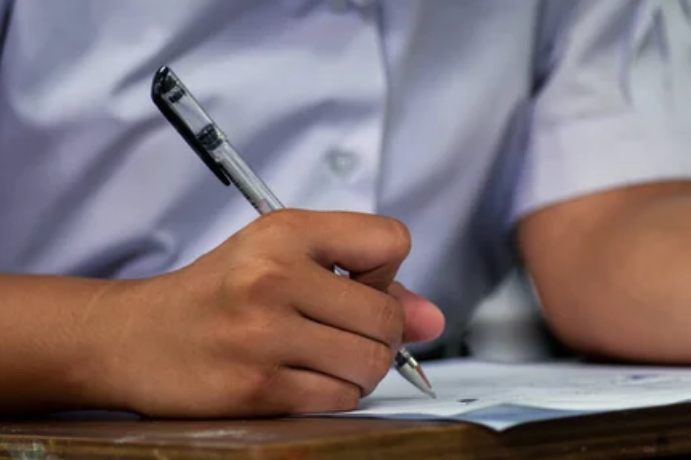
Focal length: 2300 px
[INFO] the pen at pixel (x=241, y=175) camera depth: 78 centimetres
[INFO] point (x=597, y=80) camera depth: 102 centimetres
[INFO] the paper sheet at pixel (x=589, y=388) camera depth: 79 centimetres
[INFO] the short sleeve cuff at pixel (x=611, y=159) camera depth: 100 centimetres
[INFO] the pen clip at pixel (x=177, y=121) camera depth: 77 centimetres
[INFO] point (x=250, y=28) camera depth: 92 centimetres
